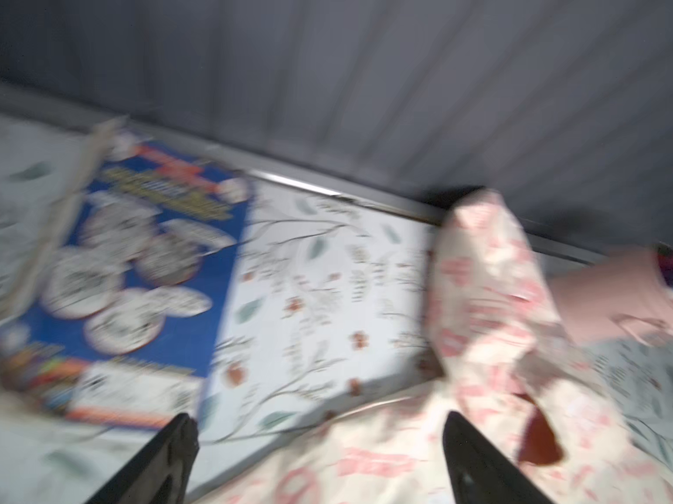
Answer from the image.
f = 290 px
Q: How far do I shift left or right to line up with the round pink metal bucket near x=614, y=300?
A: right: 34.4 cm
Q: Tell me how much farther the gripper must advance to line up with the round pink metal bucket.
A: approximately 21.9 cm
